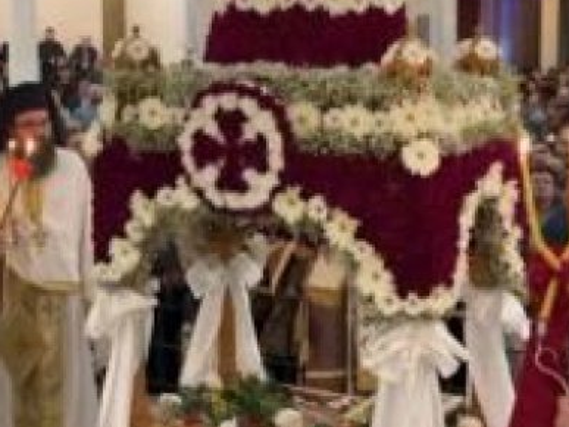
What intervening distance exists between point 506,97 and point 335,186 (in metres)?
0.68

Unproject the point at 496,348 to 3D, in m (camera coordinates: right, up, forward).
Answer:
(0.66, -0.42, 4.05)

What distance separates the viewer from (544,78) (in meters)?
17.3

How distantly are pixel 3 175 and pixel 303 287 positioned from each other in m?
1.56

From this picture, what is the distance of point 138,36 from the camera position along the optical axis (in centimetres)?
394

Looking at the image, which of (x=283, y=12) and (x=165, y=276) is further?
(x=165, y=276)

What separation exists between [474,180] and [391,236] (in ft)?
1.02

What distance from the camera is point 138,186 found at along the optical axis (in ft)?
12.5

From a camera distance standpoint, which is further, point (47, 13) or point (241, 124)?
point (47, 13)

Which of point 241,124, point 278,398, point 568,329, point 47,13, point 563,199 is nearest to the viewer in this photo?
point 568,329

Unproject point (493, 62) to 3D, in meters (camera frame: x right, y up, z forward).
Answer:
(0.62, 0.45, 3.80)

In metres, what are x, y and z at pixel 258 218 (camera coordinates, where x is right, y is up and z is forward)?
(-0.08, -0.01, 3.74)

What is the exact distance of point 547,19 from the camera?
21.8m

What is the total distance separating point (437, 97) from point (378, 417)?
882mm

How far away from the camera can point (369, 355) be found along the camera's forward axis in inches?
138

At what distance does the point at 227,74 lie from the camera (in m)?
3.60

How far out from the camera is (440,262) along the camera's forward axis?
11.2 feet

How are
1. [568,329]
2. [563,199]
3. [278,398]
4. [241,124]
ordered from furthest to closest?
[563,199], [278,398], [241,124], [568,329]

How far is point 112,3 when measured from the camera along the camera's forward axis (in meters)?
22.5

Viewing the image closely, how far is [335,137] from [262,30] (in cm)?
45

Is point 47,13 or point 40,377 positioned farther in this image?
point 47,13

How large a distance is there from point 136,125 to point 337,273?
2569 millimetres

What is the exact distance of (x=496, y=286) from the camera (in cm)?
405
